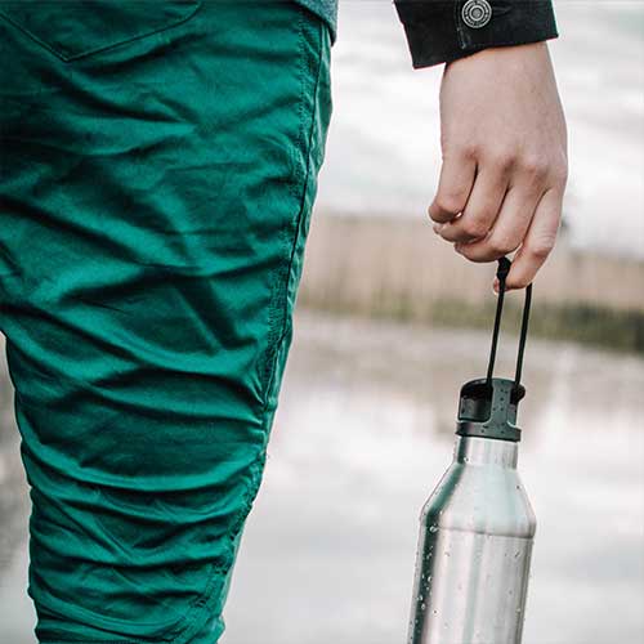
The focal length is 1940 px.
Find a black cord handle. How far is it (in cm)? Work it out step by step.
Location: (497, 323)
Edges: (509, 260), (514, 389)
Span in pixels = sqrt((514 - 509)^2 + (389 - 260)^2) = 129 px
Actual span ≈ 8.2 cm
Depth = focal length * actual span / span in pixels = 1940 * 8.2 / 129 = 123.3 cm
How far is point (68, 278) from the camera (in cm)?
109.9
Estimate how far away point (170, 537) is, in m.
1.130
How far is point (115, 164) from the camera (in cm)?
108.6
